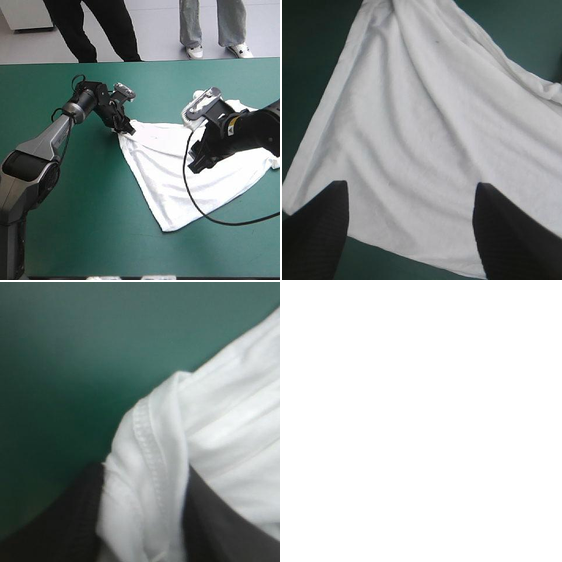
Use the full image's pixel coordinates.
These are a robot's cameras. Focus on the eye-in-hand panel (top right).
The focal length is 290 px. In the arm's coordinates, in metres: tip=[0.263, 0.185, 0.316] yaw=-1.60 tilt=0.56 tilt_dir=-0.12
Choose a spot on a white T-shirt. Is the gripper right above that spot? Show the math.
White T-shirt: pixel (444, 134)
Spot straight below the gripper: (396, 189)
Gap right in the picture ≈ 0.058 m
Gap up in the picture ≈ 0.068 m
Picture right, in the arm's axes = (cos(yaw), sin(yaw)) = (cos(-1.60), sin(-1.60)) = (-0.029, -1.000)
Picture up, in the arm's axes = (-sin(yaw), cos(yaw)) = (1.000, -0.029)
Move = gap right · picture right + gap up · picture up = 0.058 · (-0.029, -1.000) + 0.068 · (1.000, -0.029) = (0.066, -0.060) m
Target = tip + move = (0.263, 0.185) + (0.066, -0.060) = (0.329, 0.125) m
Distance to move = √(0.066² + (-0.060)²) = 0.089 m
Lined up (within 0.02 m)? 0.089 ≥ 0.02, so no
